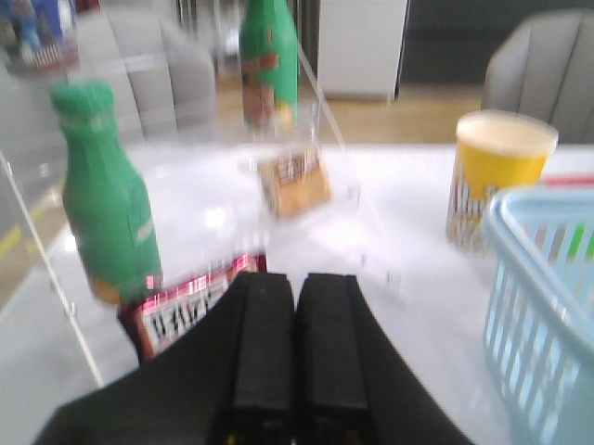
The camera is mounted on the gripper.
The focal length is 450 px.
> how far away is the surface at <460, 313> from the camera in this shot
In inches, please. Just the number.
21.7
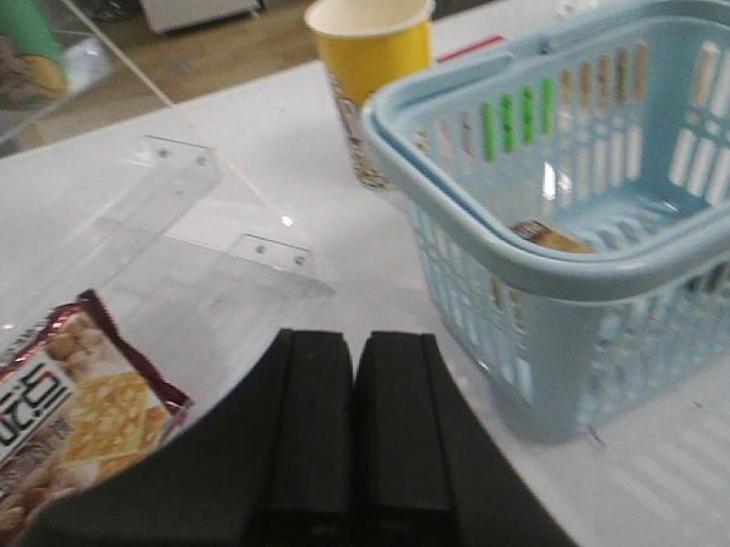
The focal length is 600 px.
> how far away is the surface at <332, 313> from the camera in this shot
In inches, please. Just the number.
20.5
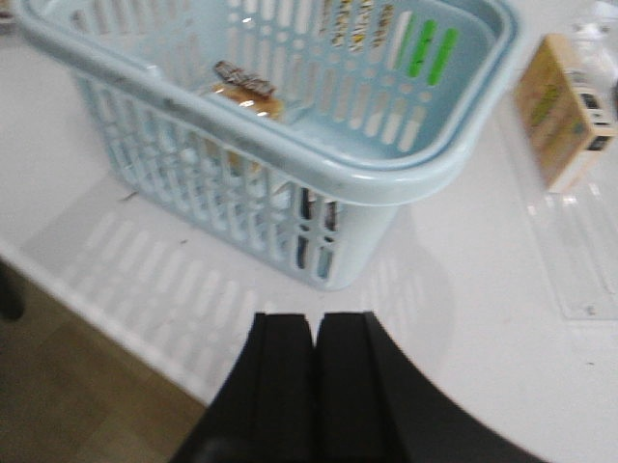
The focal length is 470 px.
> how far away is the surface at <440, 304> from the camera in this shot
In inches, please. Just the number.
16.1
